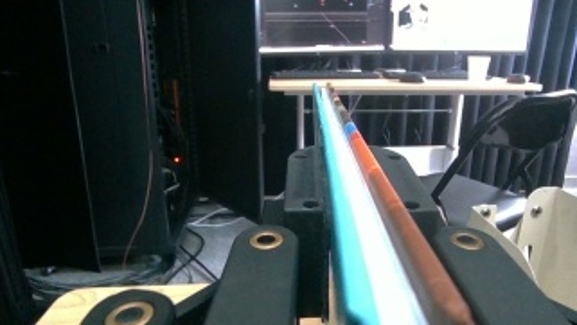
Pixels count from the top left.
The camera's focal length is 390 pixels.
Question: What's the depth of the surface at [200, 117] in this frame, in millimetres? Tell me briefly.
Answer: Measured from the camera, the surface at [200, 117] is 1915 millimetres away.

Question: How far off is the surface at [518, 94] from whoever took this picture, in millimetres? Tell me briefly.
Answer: The range from the camera to the surface at [518, 94] is 1412 millimetres.

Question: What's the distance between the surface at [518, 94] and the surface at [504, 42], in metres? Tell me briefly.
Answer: The surface at [518, 94] and the surface at [504, 42] are 0.424 metres apart.

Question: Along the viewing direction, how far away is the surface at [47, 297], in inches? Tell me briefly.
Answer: From the lens, the surface at [47, 297] is about 50.4 inches away.

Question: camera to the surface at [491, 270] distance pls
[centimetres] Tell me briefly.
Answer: The depth of the surface at [491, 270] is 6.2 centimetres.

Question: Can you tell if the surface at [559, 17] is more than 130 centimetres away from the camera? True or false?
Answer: true

